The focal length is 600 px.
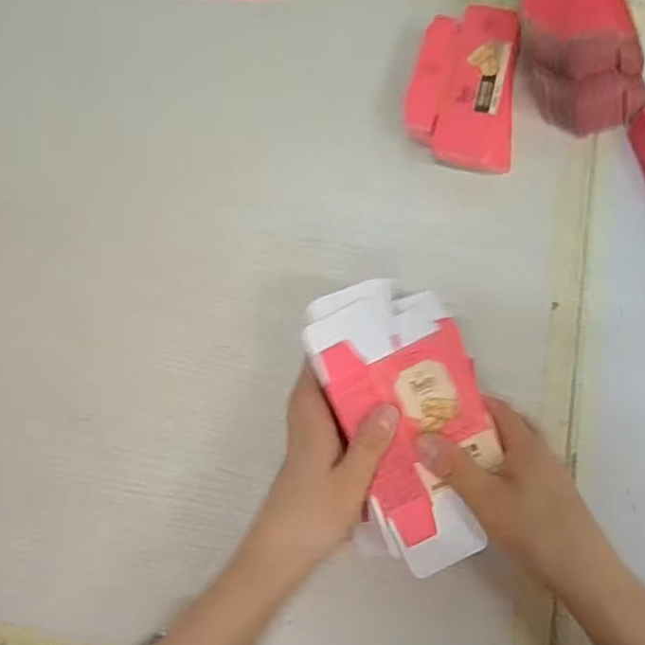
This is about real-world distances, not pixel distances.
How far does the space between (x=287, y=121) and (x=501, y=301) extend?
245 mm

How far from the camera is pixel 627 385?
434 millimetres

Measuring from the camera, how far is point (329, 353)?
1.234ft

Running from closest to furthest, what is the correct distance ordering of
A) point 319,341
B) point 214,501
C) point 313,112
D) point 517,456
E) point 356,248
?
1. point 517,456
2. point 319,341
3. point 214,501
4. point 356,248
5. point 313,112

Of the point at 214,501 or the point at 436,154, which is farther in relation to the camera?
the point at 436,154

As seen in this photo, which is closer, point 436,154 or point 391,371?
point 391,371

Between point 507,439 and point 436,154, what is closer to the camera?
point 507,439

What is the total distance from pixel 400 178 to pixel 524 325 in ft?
0.529

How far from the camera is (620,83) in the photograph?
0.502 m

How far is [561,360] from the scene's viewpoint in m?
0.447

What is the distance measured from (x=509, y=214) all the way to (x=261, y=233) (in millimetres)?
205

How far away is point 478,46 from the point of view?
1.758 ft

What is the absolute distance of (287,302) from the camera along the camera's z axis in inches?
18.97

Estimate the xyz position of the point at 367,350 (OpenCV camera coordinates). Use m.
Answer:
(0.029, 0.019, 0.371)

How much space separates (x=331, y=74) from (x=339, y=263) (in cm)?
20.6

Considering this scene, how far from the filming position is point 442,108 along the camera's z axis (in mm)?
518

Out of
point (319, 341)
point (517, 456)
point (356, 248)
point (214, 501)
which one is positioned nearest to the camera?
point (517, 456)

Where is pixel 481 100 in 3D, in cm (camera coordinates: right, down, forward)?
(13.7, -18.5, 51.3)

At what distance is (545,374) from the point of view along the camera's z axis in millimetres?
444

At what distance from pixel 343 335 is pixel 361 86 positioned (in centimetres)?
29.2

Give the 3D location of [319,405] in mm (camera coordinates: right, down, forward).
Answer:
(0, 53, 375)

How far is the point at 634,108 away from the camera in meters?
0.513

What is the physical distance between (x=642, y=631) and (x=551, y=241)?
0.309 meters
